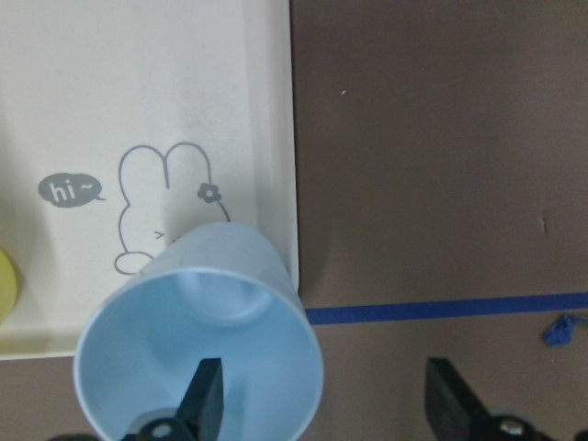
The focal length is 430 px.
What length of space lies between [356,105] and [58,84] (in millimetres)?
130

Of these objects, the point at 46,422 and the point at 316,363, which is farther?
the point at 46,422

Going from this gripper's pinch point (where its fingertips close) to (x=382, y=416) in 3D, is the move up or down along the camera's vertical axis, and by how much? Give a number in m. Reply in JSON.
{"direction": "down", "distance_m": 0.055}

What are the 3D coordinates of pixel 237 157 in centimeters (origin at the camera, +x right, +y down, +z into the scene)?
(-2.7, -3.0, 19.6)

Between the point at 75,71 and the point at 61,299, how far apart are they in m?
0.11

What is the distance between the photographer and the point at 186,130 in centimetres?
19.1

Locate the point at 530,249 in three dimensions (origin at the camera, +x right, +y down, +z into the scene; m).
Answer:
(0.121, 0.014, 0.220)

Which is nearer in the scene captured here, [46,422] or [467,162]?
[467,162]

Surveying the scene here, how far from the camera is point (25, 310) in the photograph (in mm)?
211

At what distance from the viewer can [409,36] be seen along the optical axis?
0.613 ft

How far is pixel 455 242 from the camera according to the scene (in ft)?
0.71

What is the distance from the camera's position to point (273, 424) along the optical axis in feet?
0.49

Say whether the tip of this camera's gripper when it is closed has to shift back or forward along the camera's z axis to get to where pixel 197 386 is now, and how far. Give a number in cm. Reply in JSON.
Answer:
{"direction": "back", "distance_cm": 2.2}

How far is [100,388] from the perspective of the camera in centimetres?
13.9

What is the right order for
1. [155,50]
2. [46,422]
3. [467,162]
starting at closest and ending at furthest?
1. [155,50]
2. [467,162]
3. [46,422]

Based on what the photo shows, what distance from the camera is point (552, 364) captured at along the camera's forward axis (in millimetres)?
243

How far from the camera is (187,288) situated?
0.21 m

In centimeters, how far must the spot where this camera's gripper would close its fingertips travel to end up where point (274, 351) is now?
2.9

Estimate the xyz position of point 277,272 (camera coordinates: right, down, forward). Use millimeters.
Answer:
(-7, 19, 161)

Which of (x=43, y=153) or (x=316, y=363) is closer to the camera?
(x=316, y=363)

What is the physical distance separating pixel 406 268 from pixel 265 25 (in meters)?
0.13

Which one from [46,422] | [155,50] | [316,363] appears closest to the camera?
[316,363]

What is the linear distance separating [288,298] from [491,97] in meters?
0.14

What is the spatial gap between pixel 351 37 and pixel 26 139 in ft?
0.49

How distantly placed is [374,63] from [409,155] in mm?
45

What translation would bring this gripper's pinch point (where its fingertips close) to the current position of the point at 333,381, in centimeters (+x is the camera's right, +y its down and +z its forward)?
(0.8, 3.1, 7.6)

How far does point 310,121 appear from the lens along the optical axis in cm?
19.5
